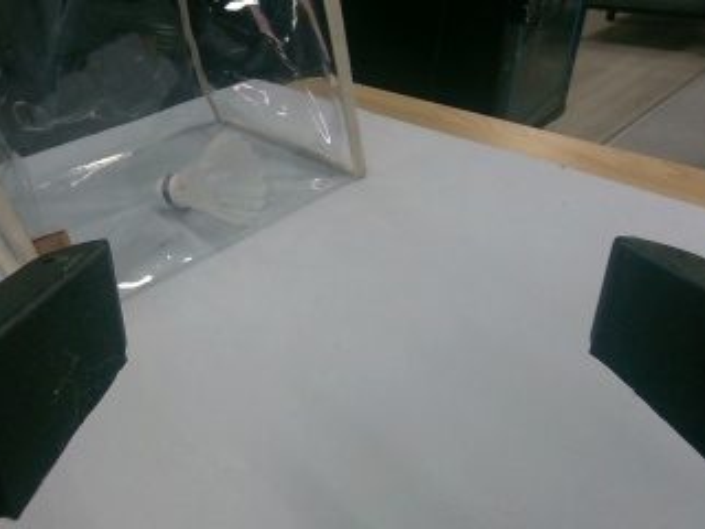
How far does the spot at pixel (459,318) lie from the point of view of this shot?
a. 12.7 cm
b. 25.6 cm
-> b
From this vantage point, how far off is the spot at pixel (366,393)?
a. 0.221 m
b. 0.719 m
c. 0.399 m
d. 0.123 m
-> a
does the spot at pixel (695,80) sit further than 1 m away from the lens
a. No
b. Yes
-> b
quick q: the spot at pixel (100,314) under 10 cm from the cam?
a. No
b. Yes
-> b
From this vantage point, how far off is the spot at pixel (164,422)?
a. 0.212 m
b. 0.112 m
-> a
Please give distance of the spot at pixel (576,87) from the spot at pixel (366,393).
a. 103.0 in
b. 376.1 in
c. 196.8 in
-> a
